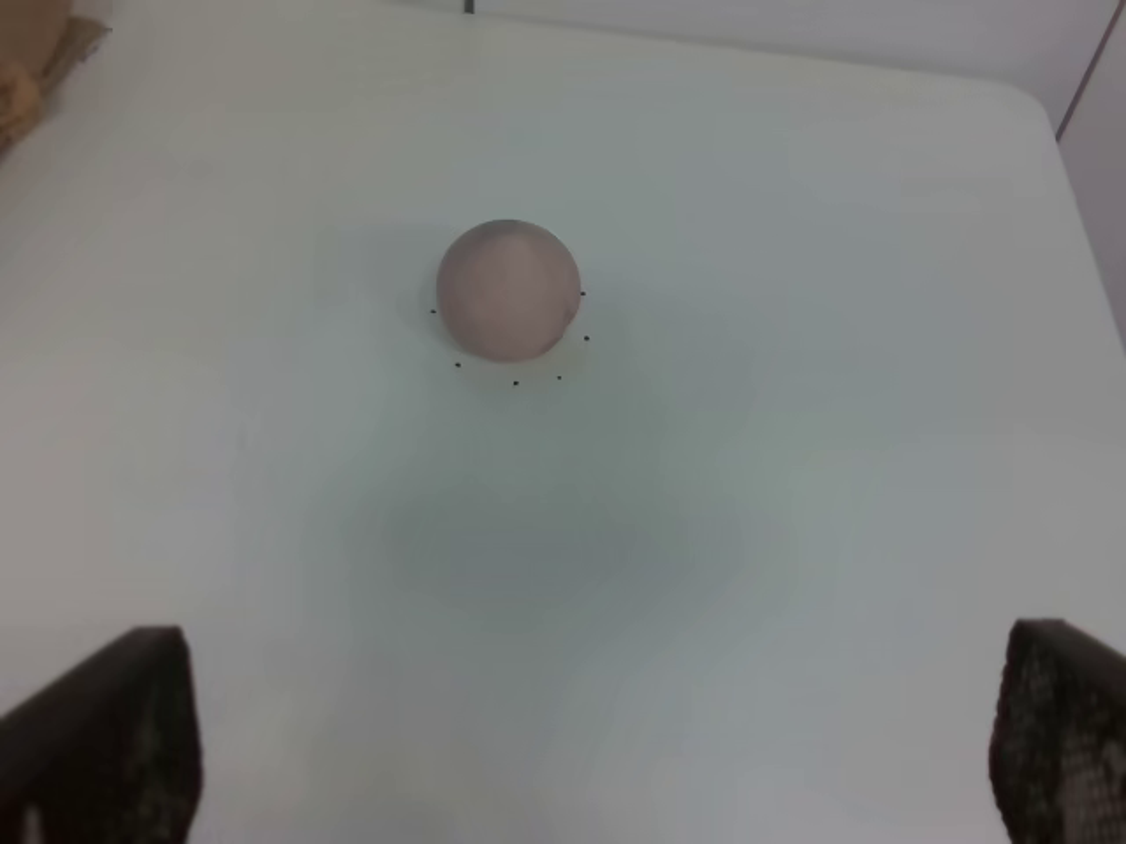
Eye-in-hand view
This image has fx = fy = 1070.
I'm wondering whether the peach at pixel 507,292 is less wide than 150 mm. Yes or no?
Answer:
Yes.
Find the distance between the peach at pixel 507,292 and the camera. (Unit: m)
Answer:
About 0.461 m from the camera.
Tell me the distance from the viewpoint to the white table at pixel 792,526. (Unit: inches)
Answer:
Close to 18.3 in.
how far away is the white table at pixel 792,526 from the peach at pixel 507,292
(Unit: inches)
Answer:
My estimate is 6.3 in.
